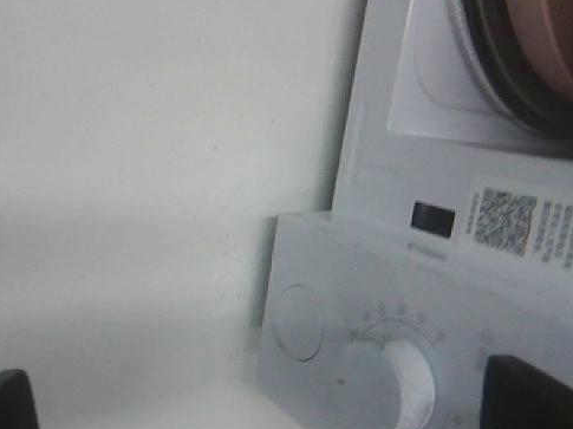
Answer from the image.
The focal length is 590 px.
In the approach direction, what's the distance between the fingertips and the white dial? 75 mm or so.
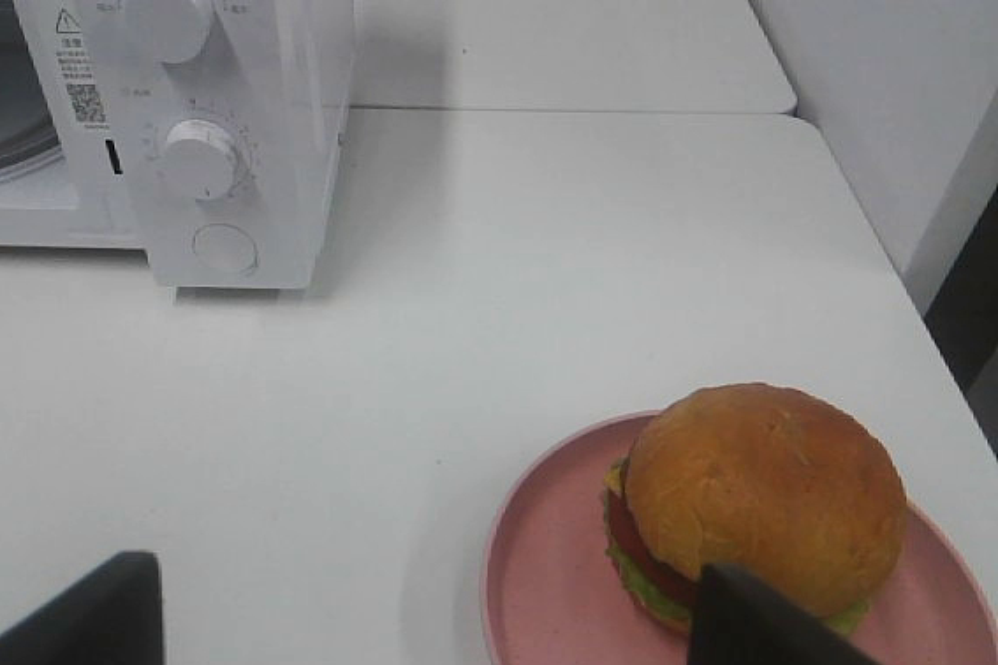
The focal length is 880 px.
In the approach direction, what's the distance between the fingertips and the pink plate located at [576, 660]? 194 mm or so.
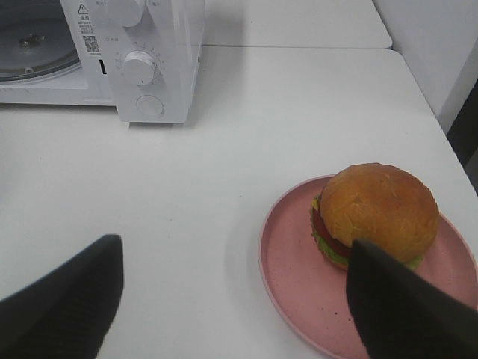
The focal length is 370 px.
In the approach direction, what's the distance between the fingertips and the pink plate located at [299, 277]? 198 mm or so.
